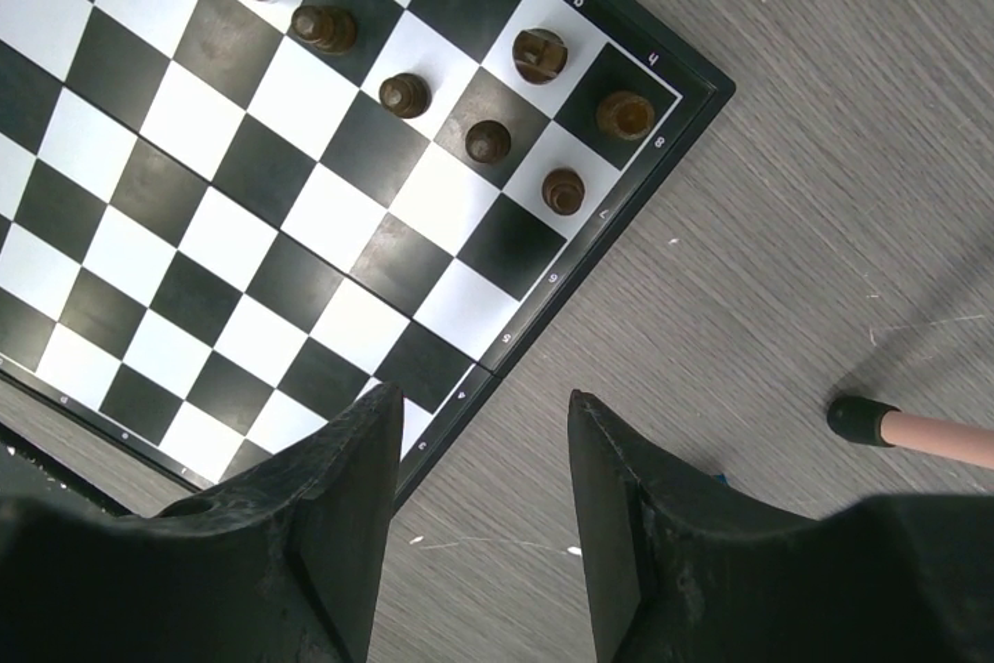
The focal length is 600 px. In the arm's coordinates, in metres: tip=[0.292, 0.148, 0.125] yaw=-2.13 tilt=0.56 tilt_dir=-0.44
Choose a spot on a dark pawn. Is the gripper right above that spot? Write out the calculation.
Dark pawn: pixel (488, 138)
Going straight down, the gripper lands at: (502, 297)
Offset right in the image ~ -0.005 m
Offset up in the image ~ 0.061 m
Image right, in the arm's axes = (cos(yaw), sin(yaw)) = (cos(-2.13), sin(-2.13)) = (-0.531, -0.848)
Image up, in the arm's axes = (-sin(yaw), cos(yaw)) = (0.848, -0.531)
Move = offset right * image right + offset up * image up = -0.005 * (-0.531, -0.848) + 0.061 * (0.848, -0.531) = (0.054, -0.028) m
New position = tip + move = (0.292, 0.148) + (0.054, -0.028) = (0.346, 0.120) m
Distance to move = sqrt(0.054**2 + (-0.028)**2) = 0.061 m
Lined up (within 0.02 m)? 0.061 >= 0.02, so no
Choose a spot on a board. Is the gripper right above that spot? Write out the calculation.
Board: pixel (211, 247)
Going straight down, the gripper lands at: (502, 297)
Offset right in the image ~ -0.119 m
Offset up in the image ~ 0.018 m
Image right, in the arm's axes = (cos(yaw), sin(yaw)) = (cos(-2.13), sin(-2.13)) = (-0.531, -0.848)
Image up, in the arm's axes = (-sin(yaw), cos(yaw)) = (0.848, -0.531)
Move = offset right * image right + offset up * image up = -0.119 * (-0.531, -0.848) + 0.018 * (0.848, -0.531) = (0.078, 0.091) m
New position = tip + move = (0.292, 0.148) + (0.078, 0.091) = (0.370, 0.239) m
Distance to move = sqrt(0.078**2 + 0.091**2) = 0.120 m
Lined up (within 0.02 m)? 0.120 >= 0.02, so no
